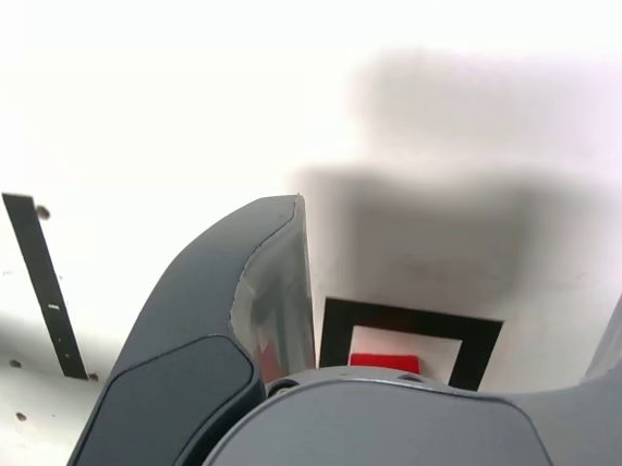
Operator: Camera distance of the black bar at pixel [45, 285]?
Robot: about 26.9 cm
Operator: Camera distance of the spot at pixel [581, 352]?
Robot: about 23.4 cm
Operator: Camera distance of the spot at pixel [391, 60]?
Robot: about 17.8 cm
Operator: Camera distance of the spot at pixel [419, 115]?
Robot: about 18.7 cm
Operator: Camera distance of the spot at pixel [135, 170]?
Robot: about 21.9 cm
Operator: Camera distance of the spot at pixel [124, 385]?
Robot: about 6.7 cm
